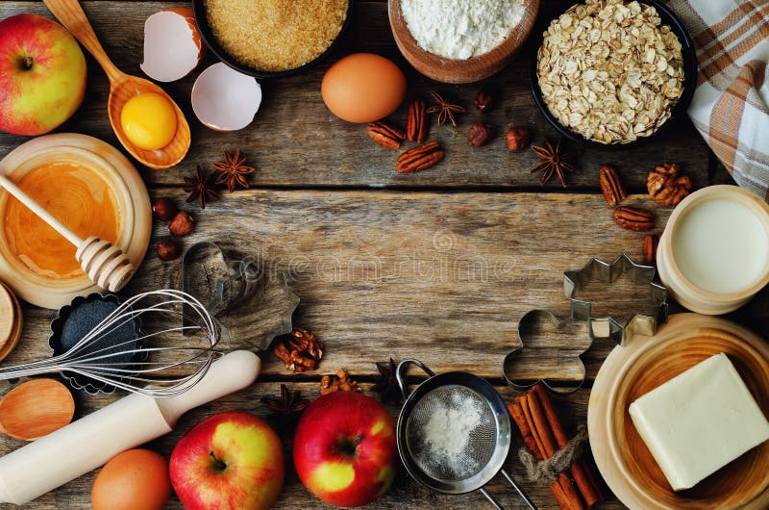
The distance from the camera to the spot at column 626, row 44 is 25.8 inches.
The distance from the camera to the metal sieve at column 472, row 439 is 26.0 inches.
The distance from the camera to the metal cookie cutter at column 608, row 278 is 27.7 inches.
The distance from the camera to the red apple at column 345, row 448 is 25.7 inches.
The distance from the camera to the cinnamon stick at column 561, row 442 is 26.7 inches.
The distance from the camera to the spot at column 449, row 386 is 26.3 inches.
